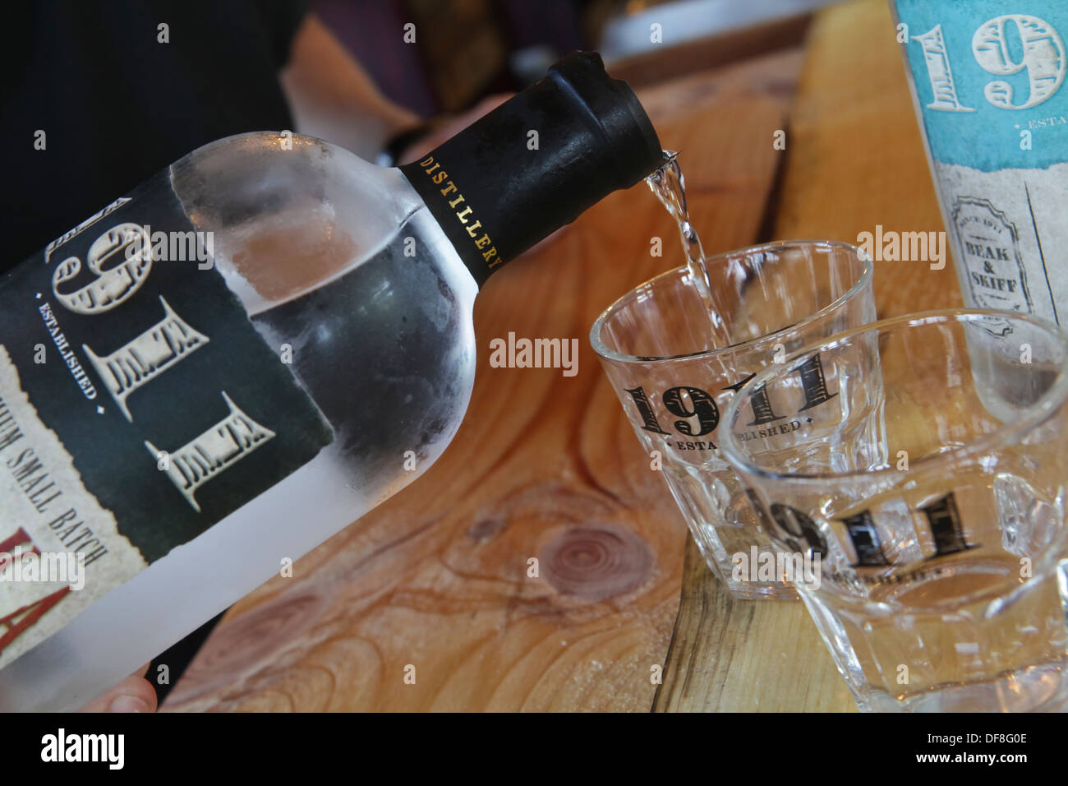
### Guess how far the black bottle neck wrap is from the lens. Give it in inches. Number only.
13.4

### Camera distance of the glass rim located at (x=741, y=344)? Give it in inches. Number only.
13.0

### Can you see whether the shot glass located at (x=708, y=372) or the point at (x=564, y=374) is farther from the camera?
point at (x=564, y=374)

### Which one is more in the foreground, the point at (x=1033, y=21) or the point at (x=472, y=620)?
point at (x=1033, y=21)

### From this vantage point, how far off is the pouring liquid stream? Give it in inches. Number only.
14.5

